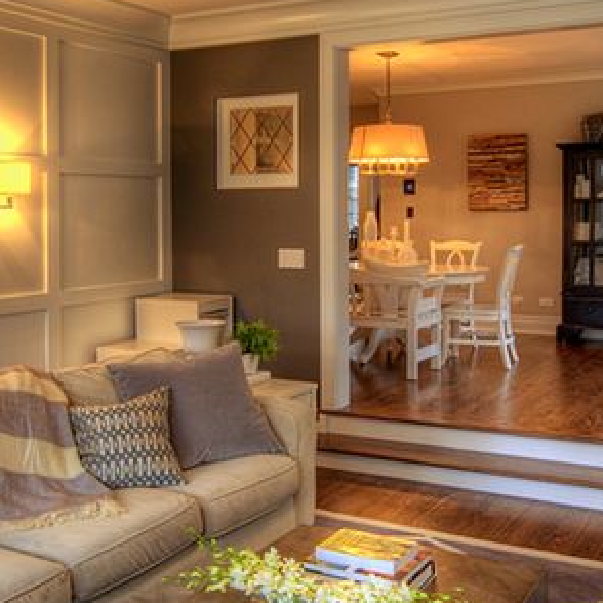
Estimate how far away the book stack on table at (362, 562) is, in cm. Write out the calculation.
Endpoints: (313, 549), (435, 565)
Actual size ≈ 35.9 cm
Size in the image = √((435 − 313)² + (565 − 549)²) = 123 px
Focal length ≈ 980 px
Distance from the camera = focal length × actual size ÷ size in the image = 980 × 35.9 ÷ 123 = 286.0 cm
